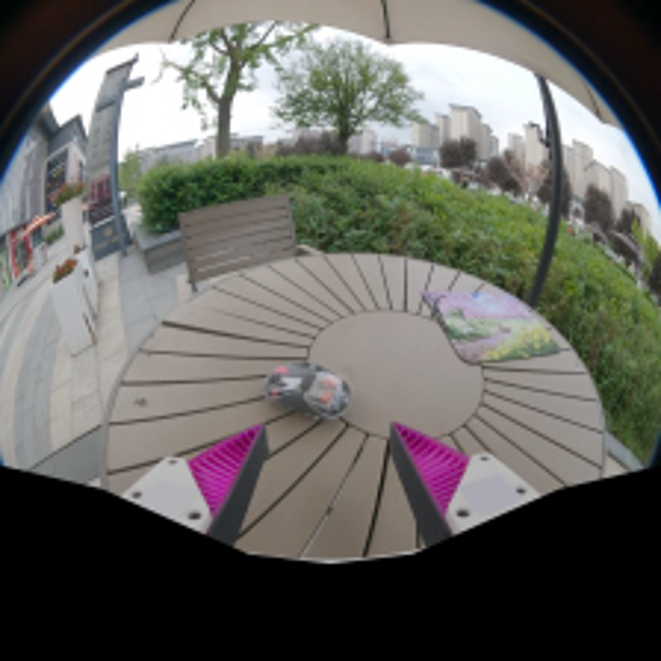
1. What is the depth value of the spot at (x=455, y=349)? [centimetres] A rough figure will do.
roughly 36 cm
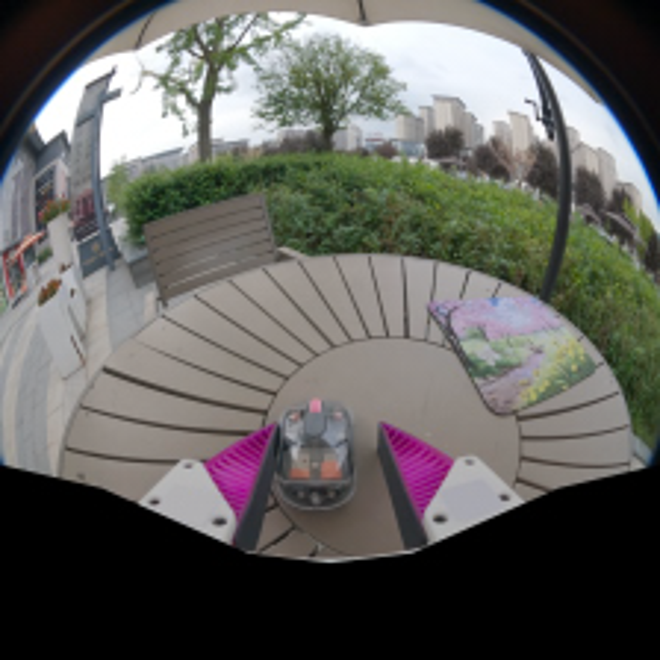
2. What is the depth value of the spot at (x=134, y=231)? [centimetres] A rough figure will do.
roughly 230 cm
